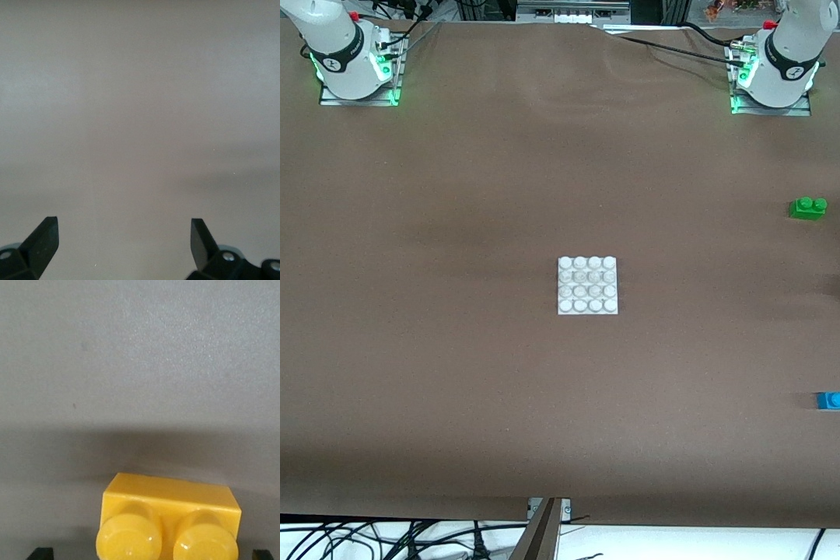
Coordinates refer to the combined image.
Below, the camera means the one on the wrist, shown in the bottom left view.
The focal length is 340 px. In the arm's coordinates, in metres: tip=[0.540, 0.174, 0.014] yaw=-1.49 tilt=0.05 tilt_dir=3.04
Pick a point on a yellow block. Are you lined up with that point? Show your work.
Yellow block: pixel (168, 530)
Going straight down, the gripper lands at: (157, 535)
Offset right in the picture ≈ 0.008 m
Offset up in the picture ≈ 0.019 m
Picture right, in the arm's axes = (cos(yaw), sin(yaw)) = (cos(-1.49), sin(-1.49)) = (0.081, -0.997)
Picture up, in the arm's axes = (-sin(yaw), cos(yaw)) = (0.997, 0.081)
Move = offset right × picture right + offset up × picture up = 0.008 × (0.081, -0.997) + 0.019 × (0.997, 0.081) = (0.020, -0.006) m
Target = tip + move = (0.540, 0.174) + (0.020, -0.006) = (0.560, 0.168) m
Length of the move = √(0.020² + (-0.006)²) = 0.021 m
Lined up (within 0.02 m)? 0.021 ≥ 0.02, so no
